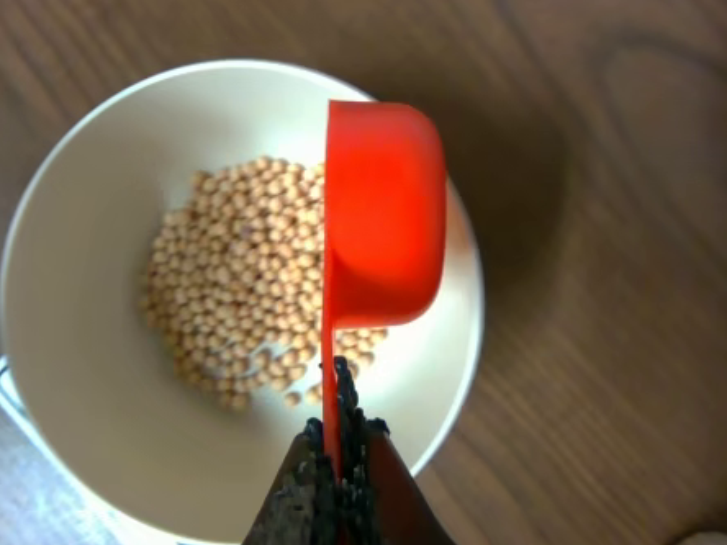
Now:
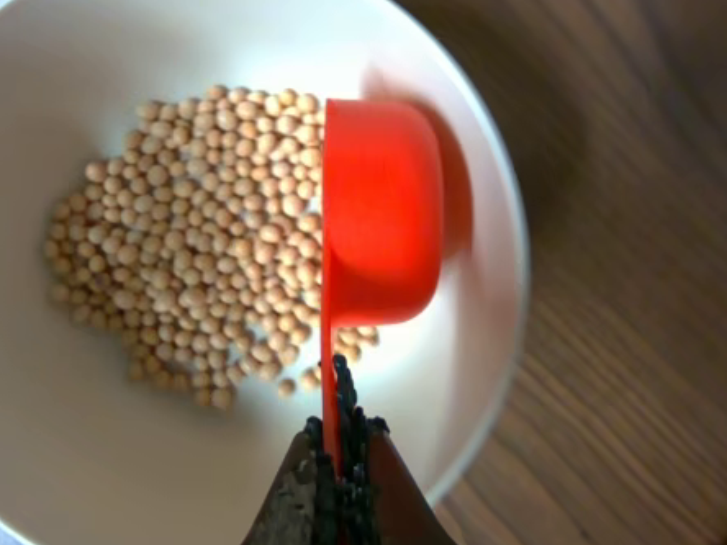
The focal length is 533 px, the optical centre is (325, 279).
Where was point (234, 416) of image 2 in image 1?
[248, 419]
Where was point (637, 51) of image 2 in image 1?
[593, 129]
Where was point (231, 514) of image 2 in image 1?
[245, 488]
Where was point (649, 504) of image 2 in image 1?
[598, 509]
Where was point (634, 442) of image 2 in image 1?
[586, 455]
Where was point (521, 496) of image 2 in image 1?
[488, 496]
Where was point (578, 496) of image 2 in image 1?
[537, 499]
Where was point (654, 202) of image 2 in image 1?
[605, 252]
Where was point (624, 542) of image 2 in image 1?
[576, 541]
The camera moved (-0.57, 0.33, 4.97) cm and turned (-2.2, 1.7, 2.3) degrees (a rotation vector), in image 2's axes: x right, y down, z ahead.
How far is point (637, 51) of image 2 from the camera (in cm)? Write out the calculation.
Same point in image 1: (593, 129)
Lens distortion: small
With the camera's turn undone = (593, 129) rotated by (2.2, -1.7, -2.3) degrees = (570, 99)
Parallax in x = 570 - 637 = -67 px
Pixels from centre = 570 - 325 = 245 px
Depth = (focal length * move right - pixels from centre * move ahead) / parallax = (533 * (-0.57) - 245 * 4.97) / (-67) = (-303.81 - 1217.65) / (-67) = -1521.46 / (-67) = 22.7 cm
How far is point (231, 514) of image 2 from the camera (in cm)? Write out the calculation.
Same point in image 1: (245, 488)
Lens distortion: small
With the camera's turn undone = (245, 488) rotated by (2.2, -1.7, -2.3) degrees = (238, 469)
Parallax in y = 469 - 514 = -45 px
Pixels from centre = 469 - 279 = 190 px
Depth = (focal length * move down - pixels from centre * move ahead) / parallax = (533 * 0.33 - 190 * 4.97) / (-45) = (175.89 - 944.3) / (-45) = -768.41 / (-45) = 17.1 cm
